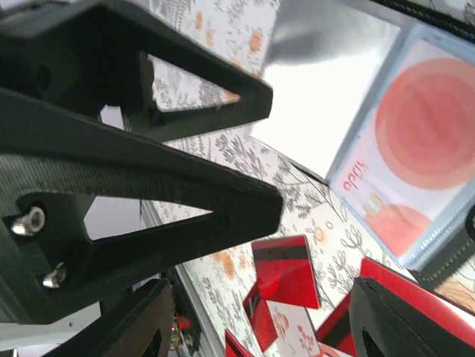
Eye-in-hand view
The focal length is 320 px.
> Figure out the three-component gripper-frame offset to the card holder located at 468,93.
Right: 7.7 cm, up: 5.0 cm, forward: 5.4 cm
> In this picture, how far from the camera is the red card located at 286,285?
26.3 cm
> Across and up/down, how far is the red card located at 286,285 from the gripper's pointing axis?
Right: 1.8 cm, down: 11.9 cm
